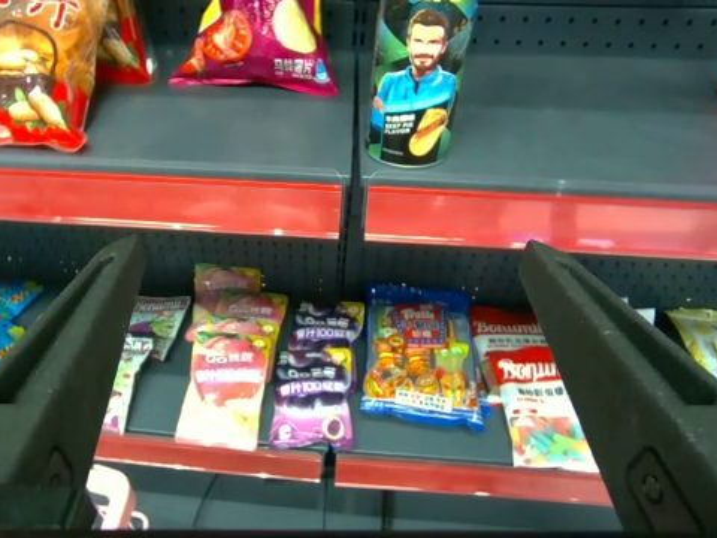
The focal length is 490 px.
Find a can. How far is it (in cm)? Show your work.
Location: (423, 35)
Edges: (373, 70), (459, 87)
Apparent span = sqrt((459 - 373)^2 + (87 - 70)^2) = 88 px
Actual span: about 6.1 cm
Distance = focal length * actual span / apparent span = 490 * 6.1 / 88 = 34.0 cm
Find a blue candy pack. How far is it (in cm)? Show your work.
Location: (420, 386)
Edges: (369, 353), (472, 359)
Apparent span = sqrt((472 - 369)^2 + (359 - 353)^2) = 103 px
Actual span: about 15.1 cm
Distance = focal length * actual span / apparent span = 490 * 15.1 / 103 = 71.8 cm
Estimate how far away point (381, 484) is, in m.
0.64
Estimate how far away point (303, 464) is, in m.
0.64
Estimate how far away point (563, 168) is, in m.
0.35
